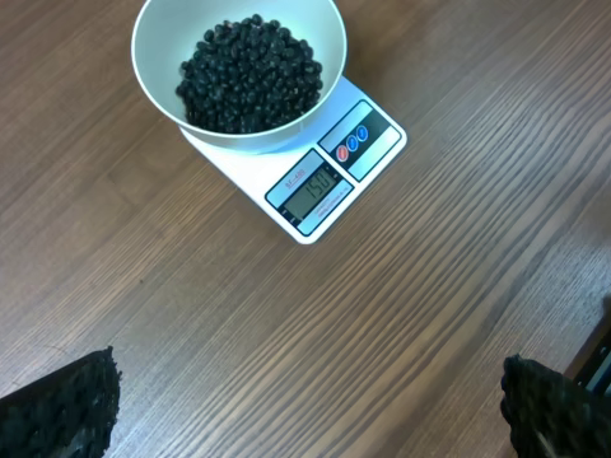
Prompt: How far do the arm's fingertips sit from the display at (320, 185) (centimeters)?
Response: 29.9 centimeters

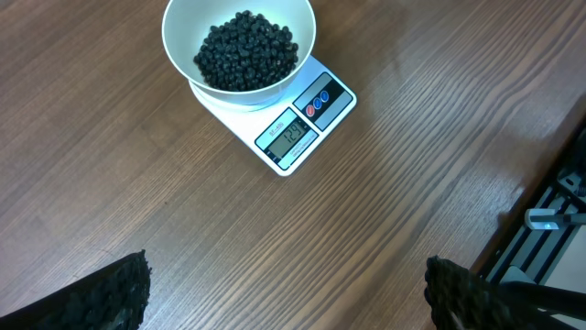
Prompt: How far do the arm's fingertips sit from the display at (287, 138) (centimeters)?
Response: 29.6 centimeters

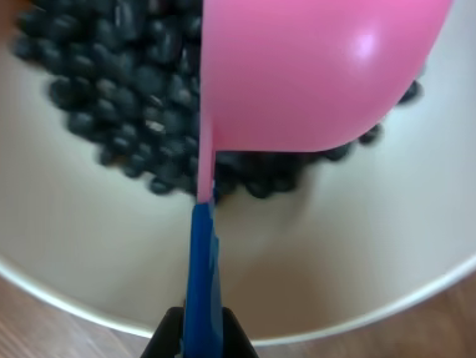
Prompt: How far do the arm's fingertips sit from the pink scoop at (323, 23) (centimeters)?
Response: 7.2 centimeters

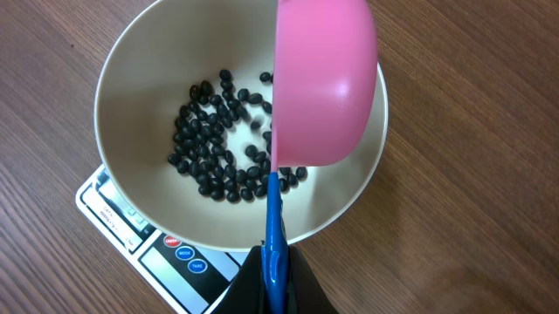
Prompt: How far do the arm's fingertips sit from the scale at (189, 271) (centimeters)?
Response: 15.5 centimeters

